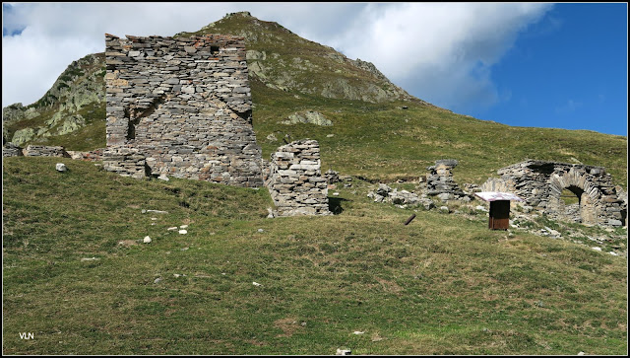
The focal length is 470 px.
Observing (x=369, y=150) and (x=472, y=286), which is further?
(x=369, y=150)

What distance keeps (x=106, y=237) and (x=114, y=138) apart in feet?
35.9

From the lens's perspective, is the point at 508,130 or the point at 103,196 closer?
the point at 103,196

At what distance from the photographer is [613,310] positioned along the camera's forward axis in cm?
1145

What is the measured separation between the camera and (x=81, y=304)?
9.91m

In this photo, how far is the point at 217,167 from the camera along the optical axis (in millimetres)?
24672

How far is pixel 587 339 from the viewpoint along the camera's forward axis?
9.65m

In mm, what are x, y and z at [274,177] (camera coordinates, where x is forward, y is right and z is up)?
(20812, -1822, 88)

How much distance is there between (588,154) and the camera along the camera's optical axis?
55562 millimetres

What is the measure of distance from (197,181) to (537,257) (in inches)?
598

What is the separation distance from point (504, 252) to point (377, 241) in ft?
13.5

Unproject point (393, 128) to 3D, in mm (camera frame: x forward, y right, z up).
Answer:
(67688, 11351, 7282)

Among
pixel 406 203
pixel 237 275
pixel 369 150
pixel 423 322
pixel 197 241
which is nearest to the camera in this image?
pixel 423 322

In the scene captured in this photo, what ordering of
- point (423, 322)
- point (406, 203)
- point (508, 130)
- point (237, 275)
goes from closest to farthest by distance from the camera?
point (423, 322), point (237, 275), point (406, 203), point (508, 130)

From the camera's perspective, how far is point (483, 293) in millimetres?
12320

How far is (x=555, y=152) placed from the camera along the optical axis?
5562 centimetres

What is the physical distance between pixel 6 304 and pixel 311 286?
22.3ft

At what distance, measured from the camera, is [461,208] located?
952 inches

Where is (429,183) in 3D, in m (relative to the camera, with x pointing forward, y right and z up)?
(27.97, 6.87, -0.29)

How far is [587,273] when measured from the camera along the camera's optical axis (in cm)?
1409

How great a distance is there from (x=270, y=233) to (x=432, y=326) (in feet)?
24.2

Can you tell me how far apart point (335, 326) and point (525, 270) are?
6.97m

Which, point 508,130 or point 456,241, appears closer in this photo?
point 456,241
